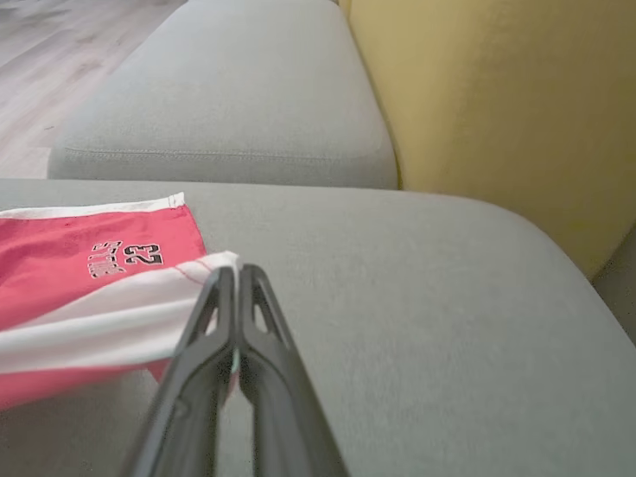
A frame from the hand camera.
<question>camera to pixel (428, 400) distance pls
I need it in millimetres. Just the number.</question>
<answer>303</answer>
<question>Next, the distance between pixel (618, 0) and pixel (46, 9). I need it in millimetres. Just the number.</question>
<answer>3483</answer>
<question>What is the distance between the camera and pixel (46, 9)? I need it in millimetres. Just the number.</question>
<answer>2743</answer>
